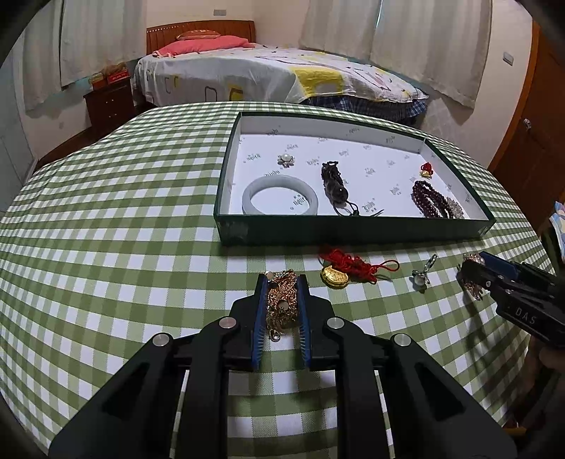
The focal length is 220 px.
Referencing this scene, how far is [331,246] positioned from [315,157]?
0.468ft

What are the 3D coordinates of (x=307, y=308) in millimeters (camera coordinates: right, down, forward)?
(10, 33, 86)

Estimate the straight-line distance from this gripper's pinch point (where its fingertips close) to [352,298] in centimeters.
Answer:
5.8

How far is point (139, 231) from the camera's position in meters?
0.169

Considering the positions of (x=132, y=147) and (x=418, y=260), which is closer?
(x=418, y=260)

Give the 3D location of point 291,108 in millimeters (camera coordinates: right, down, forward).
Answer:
(20, -281, 459)

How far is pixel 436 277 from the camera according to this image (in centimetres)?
16.6

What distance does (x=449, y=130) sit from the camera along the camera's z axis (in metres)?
1.220

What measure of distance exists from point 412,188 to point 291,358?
25.5cm

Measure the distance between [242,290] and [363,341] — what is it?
10.1 cm

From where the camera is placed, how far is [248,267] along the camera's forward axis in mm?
160

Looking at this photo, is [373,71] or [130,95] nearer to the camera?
[373,71]

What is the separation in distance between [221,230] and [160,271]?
0.197ft

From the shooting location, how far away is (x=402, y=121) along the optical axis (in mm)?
1211

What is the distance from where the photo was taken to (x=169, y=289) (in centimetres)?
13.9

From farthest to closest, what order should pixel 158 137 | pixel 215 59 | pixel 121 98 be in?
1. pixel 121 98
2. pixel 215 59
3. pixel 158 137

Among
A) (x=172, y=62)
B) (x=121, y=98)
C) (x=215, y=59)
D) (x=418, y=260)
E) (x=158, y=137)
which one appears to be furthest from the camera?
(x=121, y=98)

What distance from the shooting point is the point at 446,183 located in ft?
0.916

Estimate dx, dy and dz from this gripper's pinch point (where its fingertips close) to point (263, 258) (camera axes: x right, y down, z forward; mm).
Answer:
(-14, -11, 36)

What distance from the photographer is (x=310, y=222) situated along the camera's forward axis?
15.4cm

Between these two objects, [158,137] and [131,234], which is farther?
[158,137]

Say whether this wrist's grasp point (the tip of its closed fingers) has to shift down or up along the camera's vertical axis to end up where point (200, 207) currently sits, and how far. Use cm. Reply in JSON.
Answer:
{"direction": "up", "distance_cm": 5.4}

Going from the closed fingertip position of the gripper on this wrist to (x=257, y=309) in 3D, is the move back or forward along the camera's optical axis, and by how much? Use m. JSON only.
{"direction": "back", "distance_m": 0.046}

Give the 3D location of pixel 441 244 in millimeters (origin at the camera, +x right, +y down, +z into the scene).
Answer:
(175, 18, 195)

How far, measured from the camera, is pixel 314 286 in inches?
6.08

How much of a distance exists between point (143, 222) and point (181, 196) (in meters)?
0.047

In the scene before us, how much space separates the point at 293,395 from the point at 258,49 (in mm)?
1944
